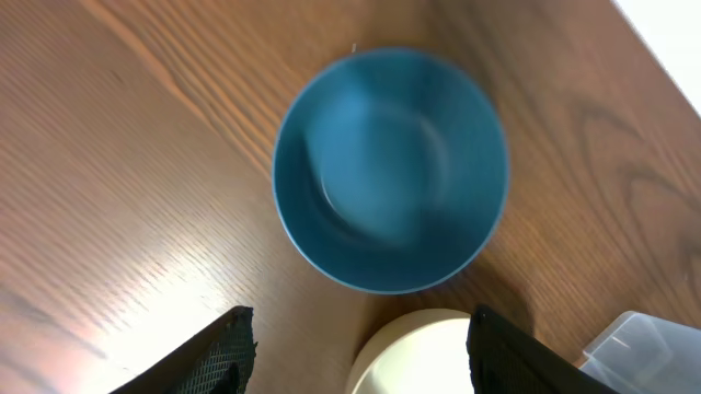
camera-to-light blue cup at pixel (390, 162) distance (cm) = 30.7
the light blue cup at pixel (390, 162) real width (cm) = 16.8
